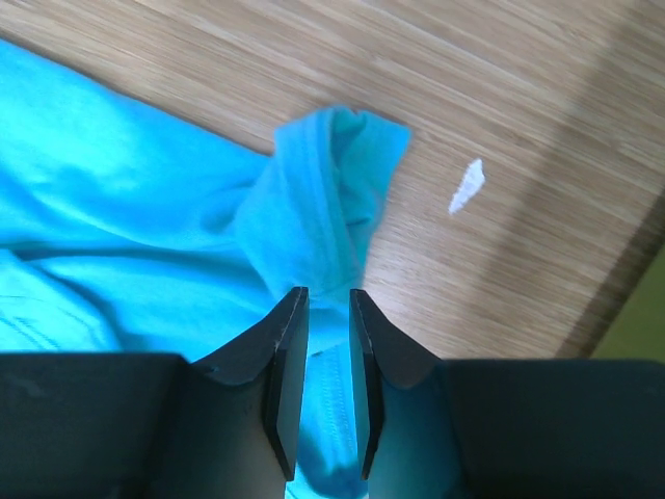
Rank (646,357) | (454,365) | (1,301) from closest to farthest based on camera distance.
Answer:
(454,365)
(646,357)
(1,301)

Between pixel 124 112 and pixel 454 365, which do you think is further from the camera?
pixel 124 112

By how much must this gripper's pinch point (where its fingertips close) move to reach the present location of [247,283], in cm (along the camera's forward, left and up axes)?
(4.3, 3.8, 0.2)

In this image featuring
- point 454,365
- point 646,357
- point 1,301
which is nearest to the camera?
point 454,365

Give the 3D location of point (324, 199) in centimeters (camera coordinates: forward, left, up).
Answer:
(17.3, 0.4, 2.1)

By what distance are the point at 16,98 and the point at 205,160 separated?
0.087 meters

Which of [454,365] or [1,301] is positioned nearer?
[454,365]

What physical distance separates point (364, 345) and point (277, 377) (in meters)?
0.023

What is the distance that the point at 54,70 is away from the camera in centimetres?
17.9

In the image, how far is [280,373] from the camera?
0.267 ft

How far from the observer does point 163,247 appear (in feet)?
0.626

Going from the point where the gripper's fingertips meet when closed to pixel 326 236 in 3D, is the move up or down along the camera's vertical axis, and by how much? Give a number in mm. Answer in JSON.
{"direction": "up", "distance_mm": 23}

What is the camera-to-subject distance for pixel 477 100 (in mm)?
192

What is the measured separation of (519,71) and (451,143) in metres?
0.045

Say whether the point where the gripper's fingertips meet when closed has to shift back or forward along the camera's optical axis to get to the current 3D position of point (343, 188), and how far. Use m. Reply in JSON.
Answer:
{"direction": "forward", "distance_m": 0.034}

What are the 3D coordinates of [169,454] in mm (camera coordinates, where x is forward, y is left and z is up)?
(37, 15, -19)

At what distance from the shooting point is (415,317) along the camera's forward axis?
0.713ft

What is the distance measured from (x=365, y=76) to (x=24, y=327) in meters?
0.205

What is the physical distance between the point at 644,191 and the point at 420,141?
0.119m

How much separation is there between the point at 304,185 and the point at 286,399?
0.102m

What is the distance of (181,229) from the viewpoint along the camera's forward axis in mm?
187

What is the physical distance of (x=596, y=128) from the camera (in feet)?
0.644

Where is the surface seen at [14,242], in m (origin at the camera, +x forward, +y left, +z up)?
(0.191, 0.152, 0.003)

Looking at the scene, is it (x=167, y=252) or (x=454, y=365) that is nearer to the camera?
(x=454, y=365)

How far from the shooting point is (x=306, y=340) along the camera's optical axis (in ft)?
0.479

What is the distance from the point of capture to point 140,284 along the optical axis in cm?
19.1

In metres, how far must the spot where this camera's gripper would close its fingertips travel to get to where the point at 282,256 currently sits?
0.036
